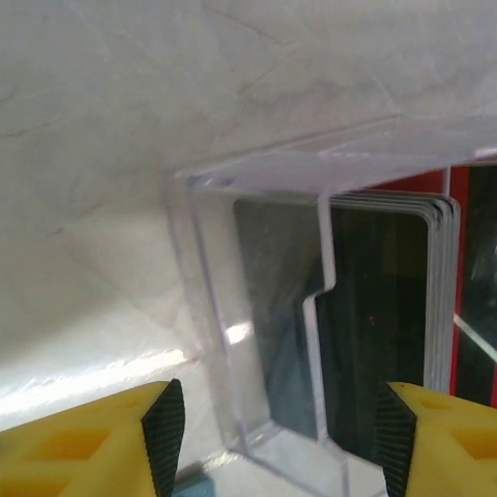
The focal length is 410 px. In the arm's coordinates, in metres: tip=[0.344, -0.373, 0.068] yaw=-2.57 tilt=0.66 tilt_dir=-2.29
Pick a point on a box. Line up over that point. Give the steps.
Box: at (262, 311)
Going straight down, the gripper lands at: (193, 329)
Gap right in the image: about 0.022 m
Gap up in the image: about 0.003 m
Image right, in the arm's axes = (cos(yaw), sin(yaw)) = (cos(-2.57), sin(-2.57)) = (-0.841, -0.541)
Image up, in the arm's axes = (-sin(yaw), cos(yaw)) = (0.541, -0.841)
Move = gap right * image right + gap up * image up = 0.022 * (-0.841, -0.541) + 0.003 * (0.541, -0.841) = (-0.017, -0.014) m
Goal = tip + move = (0.344, -0.373) + (-0.017, -0.014) = (0.327, -0.387) m
Length of the move = sqrt((-0.017)^2 + (-0.014)^2) = 0.022 m
Lined up before moving (within 0.02 m)? 0.022 >= 0.02, so no
